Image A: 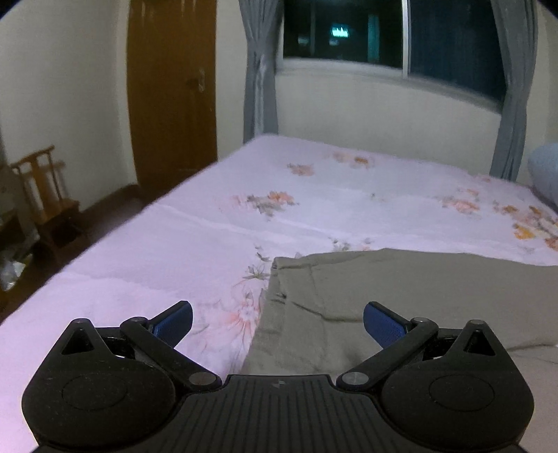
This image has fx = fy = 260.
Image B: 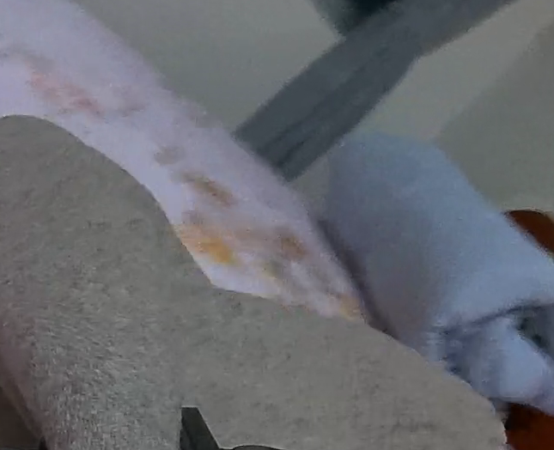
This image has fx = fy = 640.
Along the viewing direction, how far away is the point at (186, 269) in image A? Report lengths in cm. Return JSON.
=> {"value_cm": 34.6}
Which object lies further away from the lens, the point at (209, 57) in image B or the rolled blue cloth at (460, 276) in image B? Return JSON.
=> {"value": "point at (209, 57) in image B"}
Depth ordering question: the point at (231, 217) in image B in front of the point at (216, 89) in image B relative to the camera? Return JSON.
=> {"value": true}
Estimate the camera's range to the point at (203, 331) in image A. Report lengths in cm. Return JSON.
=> {"value_cm": 25.9}
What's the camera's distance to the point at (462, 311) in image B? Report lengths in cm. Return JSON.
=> {"value_cm": 95.4}
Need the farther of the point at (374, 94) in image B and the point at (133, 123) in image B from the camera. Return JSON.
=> {"value": "point at (374, 94) in image B"}
